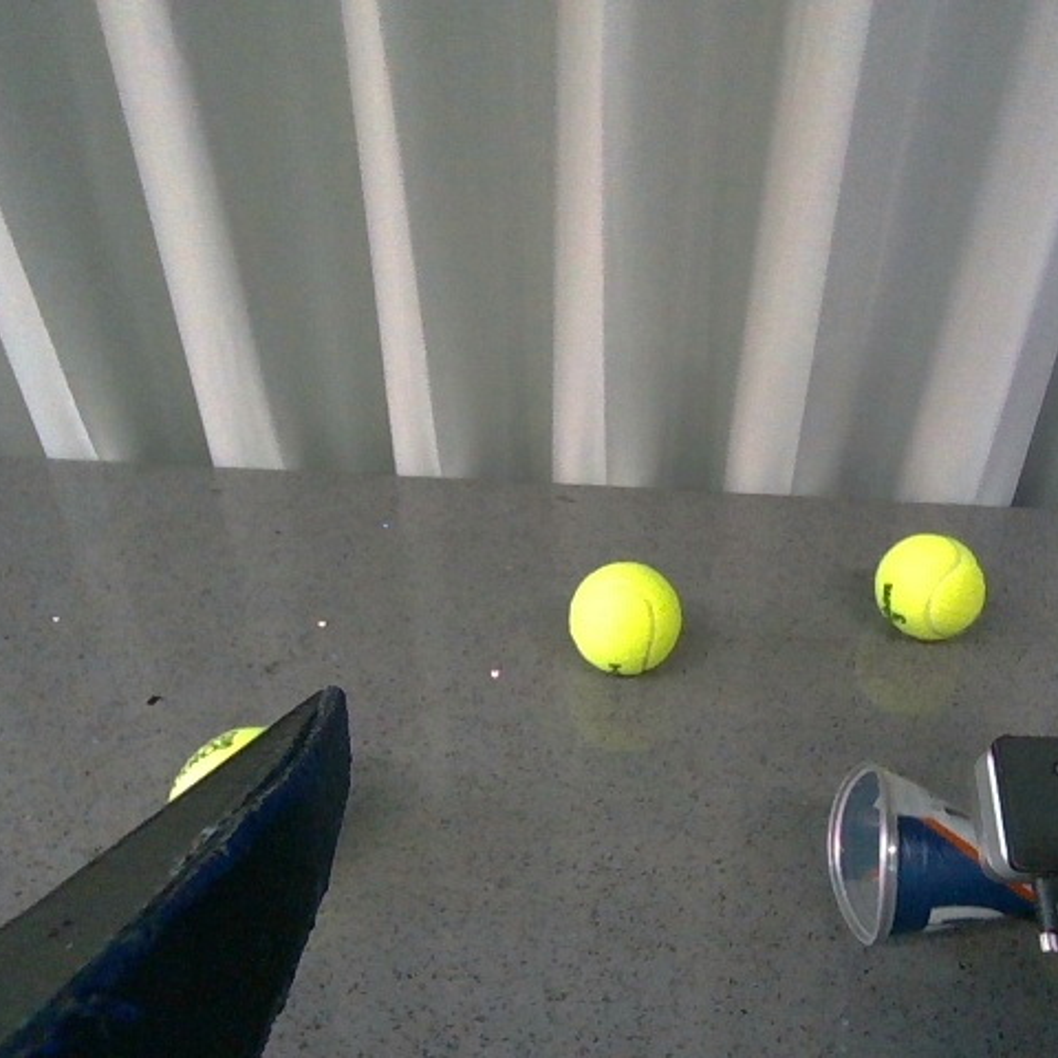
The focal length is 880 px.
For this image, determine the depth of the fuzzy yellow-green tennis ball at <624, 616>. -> 51 cm
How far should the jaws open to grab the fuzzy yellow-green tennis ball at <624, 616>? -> 7 cm
